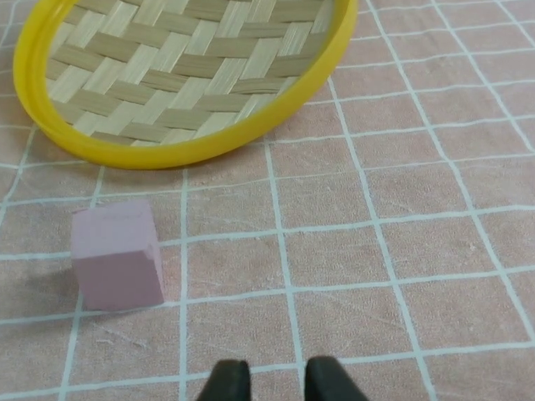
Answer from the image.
[request] Wider than 2 cm? I mean the pink cube. True or false?
[reply] True.
